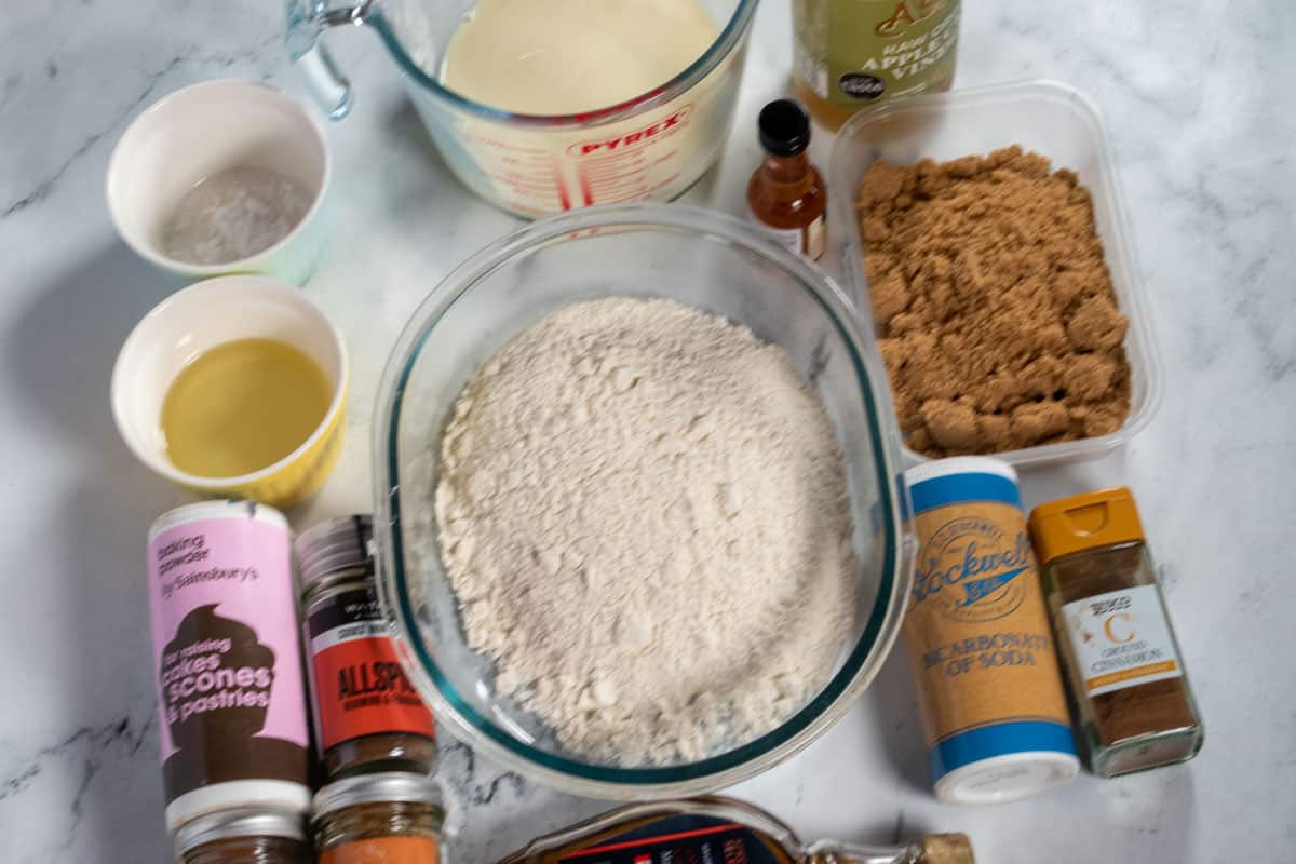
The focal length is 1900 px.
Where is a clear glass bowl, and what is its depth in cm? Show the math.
Position in the image: (544, 287)
Edges: (513, 765), (715, 215)
Size in pixels = √((715 − 513)² + (765 − 215)²) = 586 px
Actual size ≈ 20.8 cm
Distance from the camera = focal length × actual size / size in pixels = 1900 × 20.8 / 586 = 67.4 cm
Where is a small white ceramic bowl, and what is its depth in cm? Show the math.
Position in the image: (213, 329)
Edges: (135, 326), (339, 437)
Size in pixels = √((339 − 135)² + (437 − 326)²) = 232 px
Actual size ≈ 8.5 cm
Distance from the camera = focal length × actual size / size in pixels = 1900 × 8.5 / 232 = 69.6 cm
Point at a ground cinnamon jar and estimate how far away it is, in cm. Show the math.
Position in the image: (1116, 634)
Edges: (1075, 496), (1152, 766)
Size in pixels = √((1152 − 1075)² + (766 − 496)²) = 281 px
Actual size ≈ 9.5 cm
Distance from the camera = focal length × actual size / size in pixels = 1900 × 9.5 / 281 = 64.2 cm
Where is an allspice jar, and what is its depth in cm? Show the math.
Position in the image: (358, 658)
Edges: (324, 524), (383, 770)
Size in pixels = √((383 − 324)² + (770 − 524)²) = 253 px
Actual size ≈ 8.6 cm
Distance from the camera = focal length × actual size / size in pixels = 1900 × 8.6 / 253 = 64.6 cm
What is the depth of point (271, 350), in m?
0.709
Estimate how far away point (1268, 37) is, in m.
0.760
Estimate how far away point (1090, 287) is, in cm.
69.5
